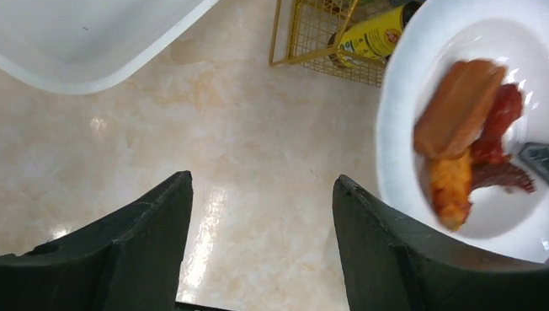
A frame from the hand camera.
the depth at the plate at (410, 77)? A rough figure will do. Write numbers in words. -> Twenty centimetres
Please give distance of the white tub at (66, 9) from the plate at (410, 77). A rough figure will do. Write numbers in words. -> Twenty-nine centimetres
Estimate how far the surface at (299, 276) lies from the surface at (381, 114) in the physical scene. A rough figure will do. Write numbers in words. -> Thirty-one centimetres
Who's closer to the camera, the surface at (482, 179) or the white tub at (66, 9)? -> The surface at (482, 179)
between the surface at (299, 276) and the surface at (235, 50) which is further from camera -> The surface at (299, 276)
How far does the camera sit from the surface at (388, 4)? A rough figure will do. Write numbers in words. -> Thirty-five centimetres
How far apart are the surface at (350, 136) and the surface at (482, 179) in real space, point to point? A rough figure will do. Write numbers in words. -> Twenty-three centimetres
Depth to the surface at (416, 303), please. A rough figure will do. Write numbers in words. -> Seven centimetres
